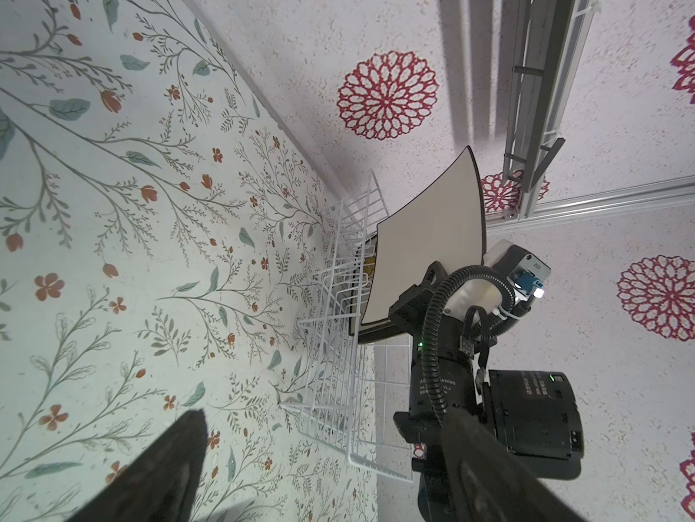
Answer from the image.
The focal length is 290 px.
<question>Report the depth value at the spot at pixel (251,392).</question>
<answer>~346 mm</answer>
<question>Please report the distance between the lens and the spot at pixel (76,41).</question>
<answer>~212 mm</answer>
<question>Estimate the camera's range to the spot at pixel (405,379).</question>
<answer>~820 mm</answer>
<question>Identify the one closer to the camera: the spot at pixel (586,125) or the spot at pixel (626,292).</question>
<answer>the spot at pixel (586,125)</answer>
